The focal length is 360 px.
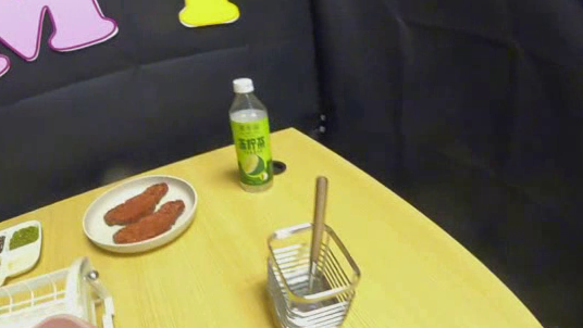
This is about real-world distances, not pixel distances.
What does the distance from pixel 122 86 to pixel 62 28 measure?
201mm

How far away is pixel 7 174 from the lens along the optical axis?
0.583 meters

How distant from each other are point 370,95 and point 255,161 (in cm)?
54.7

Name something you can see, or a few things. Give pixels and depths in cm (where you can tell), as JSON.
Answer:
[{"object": "wire basket", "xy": [312, 301]}, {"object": "brown-handled spoon", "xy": [318, 218], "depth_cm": 37.3}, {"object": "green bottle", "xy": [251, 138], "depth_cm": 56.4}]

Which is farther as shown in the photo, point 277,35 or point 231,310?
point 277,35

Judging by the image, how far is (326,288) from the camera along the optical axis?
37.8 centimetres

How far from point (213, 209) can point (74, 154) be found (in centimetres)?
37.0

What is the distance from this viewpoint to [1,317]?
0.323 meters

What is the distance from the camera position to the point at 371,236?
0.502 m

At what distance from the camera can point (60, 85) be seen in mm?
610

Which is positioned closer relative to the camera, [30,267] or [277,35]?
[30,267]

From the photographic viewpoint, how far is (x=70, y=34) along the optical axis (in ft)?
1.934

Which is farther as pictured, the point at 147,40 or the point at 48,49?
the point at 147,40

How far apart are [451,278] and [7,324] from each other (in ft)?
2.010

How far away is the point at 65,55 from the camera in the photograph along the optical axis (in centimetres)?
59.9

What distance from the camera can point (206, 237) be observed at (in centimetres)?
51.0

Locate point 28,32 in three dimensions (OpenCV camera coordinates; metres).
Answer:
(-0.474, -0.342, 0.530)

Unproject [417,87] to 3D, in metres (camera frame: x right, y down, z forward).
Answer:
(0.347, -0.235, 0.882)
